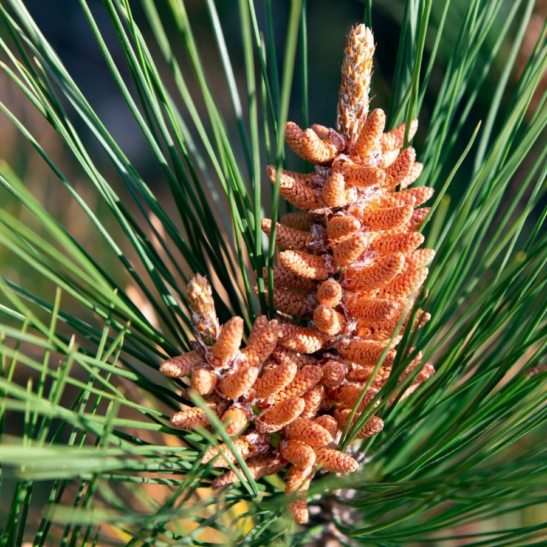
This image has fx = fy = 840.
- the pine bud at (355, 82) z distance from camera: 146 mm.
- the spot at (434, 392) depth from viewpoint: 147 mm.
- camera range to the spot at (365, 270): 147 mm.
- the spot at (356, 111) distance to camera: 149 mm.
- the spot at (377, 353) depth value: 146 mm.
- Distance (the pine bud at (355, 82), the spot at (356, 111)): 6 mm.
